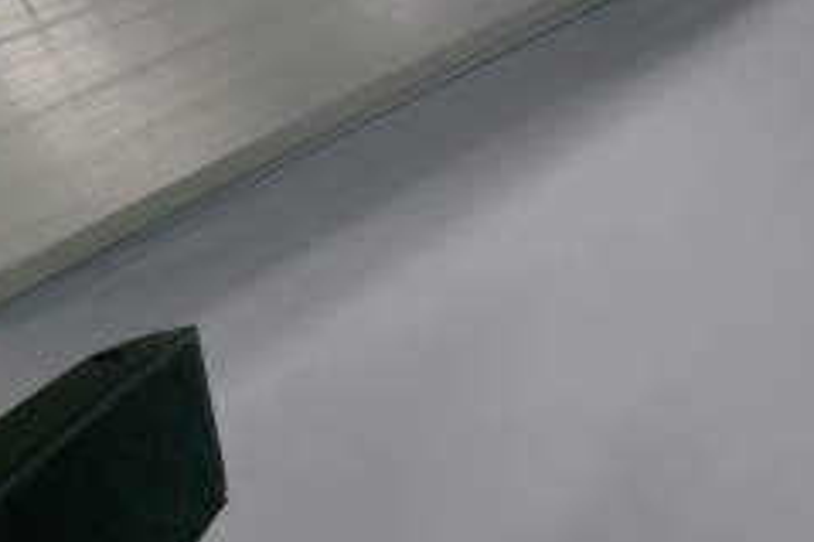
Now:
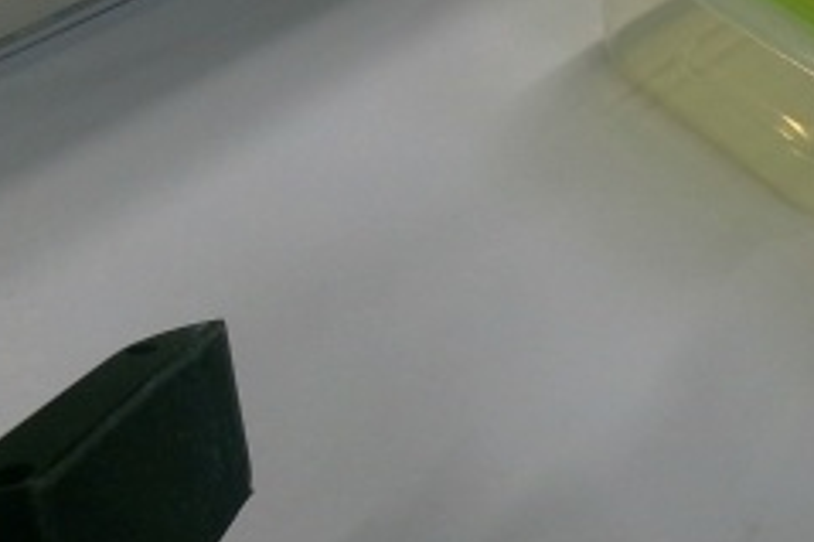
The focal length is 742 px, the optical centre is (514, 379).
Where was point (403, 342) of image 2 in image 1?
[454, 491]
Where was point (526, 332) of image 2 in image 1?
[557, 481]
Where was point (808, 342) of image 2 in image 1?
[799, 487]
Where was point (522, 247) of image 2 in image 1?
[553, 406]
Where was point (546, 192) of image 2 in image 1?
[572, 358]
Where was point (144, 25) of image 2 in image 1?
[237, 218]
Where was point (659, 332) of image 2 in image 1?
[669, 480]
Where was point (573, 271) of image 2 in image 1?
[596, 427]
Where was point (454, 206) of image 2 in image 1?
[495, 371]
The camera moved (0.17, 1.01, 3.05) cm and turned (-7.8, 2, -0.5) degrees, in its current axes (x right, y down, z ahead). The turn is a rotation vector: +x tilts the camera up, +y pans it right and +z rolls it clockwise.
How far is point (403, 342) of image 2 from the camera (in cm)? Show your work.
In image 1: (454, 491)
Lens distortion: small
With the camera's turn undone = (454, 491) rotated by (7.8, -2, 0.5) degrees = (428, 389)
Parallax in y = 389 - 342 = 47 px
Pixels from centre = 389 - 379 = 10 px
Depth = (focal length × move down - pixels from centre × move ahead) / parallax = (742 × 1.01 - 10 × 3.05) / 47 = (749.42 - 30.5) / 47 = 718.92 / 47 = 15.3 cm
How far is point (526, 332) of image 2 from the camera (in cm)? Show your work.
In image 1: (557, 481)
Lens distortion: small
With the camera's turn undone = (557, 481) rotated by (7.8, -2, 0.5) degrees = (530, 380)
Parallax in y = 380 - 332 = 48 px
Pixels from centre = 380 - 379 = 1 px
Depth = (focal length × move down - pixels from centre × move ahead) / parallax = (742 × 1.01 - 1 × 3.05) / 48 = (749.42 - 3.05) / 48 = 746.37 / 48 = 15.5 cm
